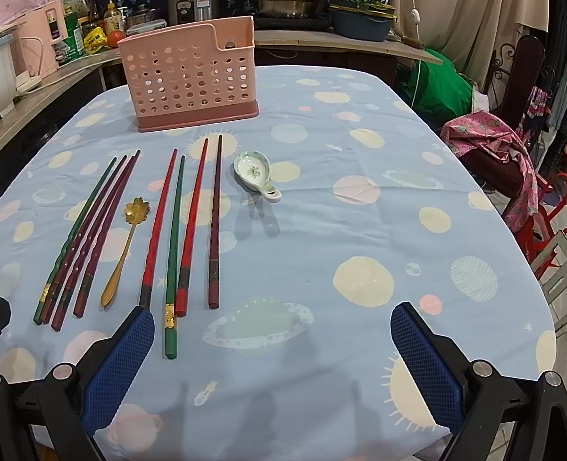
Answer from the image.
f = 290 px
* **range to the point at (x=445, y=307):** 197 mm
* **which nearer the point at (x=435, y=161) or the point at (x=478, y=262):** the point at (x=478, y=262)
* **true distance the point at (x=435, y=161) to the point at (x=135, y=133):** 426 mm
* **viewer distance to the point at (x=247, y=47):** 324 mm
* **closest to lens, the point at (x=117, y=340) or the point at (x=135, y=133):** the point at (x=117, y=340)
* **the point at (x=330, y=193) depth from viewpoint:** 282 mm
